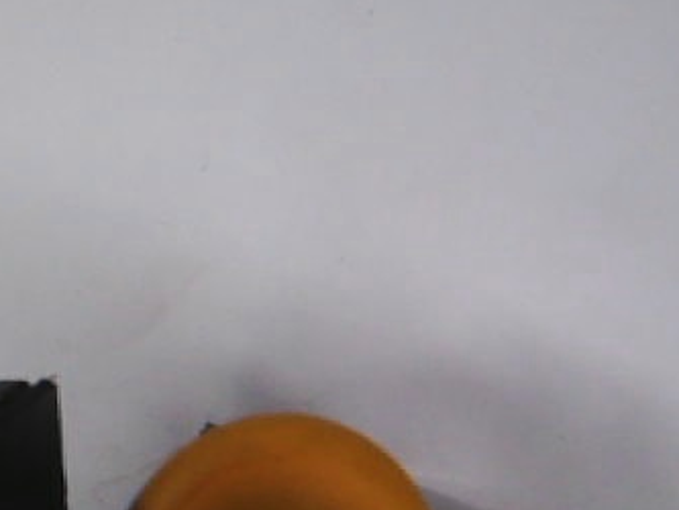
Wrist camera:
### depth check: the spot at pixel (518, 260) vs the spot at pixel (359, 451), which is farther
Reply in plain English.
My answer is the spot at pixel (518, 260).

### Tell me which of the spot at pixel (306, 425) and the spot at pixel (474, 321) is more distant from the lens. Reply in plain English.
The spot at pixel (474, 321) is the farther one.

### Give the depth of the spot at pixel (49, 384) relative to the camera. Use cm. Reply in plain English.
Around 10.1 cm.

### How far is it from the spot at pixel (276, 355) over to the spot at pixel (474, 321), in cm? Reply in plain English.
3.9 cm

### I'm wondering how far the spot at pixel (518, 260) is from the spot at pixel (312, 33). Use cm. Reply in plain English.
It's about 6.2 cm.

### How far from the camera would you say the spot at pixel (276, 355) is, in cm? Reply in plain English.
Roughly 19.1 cm from the viewpoint.

### In this photo, does the spot at pixel (312, 33) lie less than 26 cm from the point the shot was taken from? True or false?
true

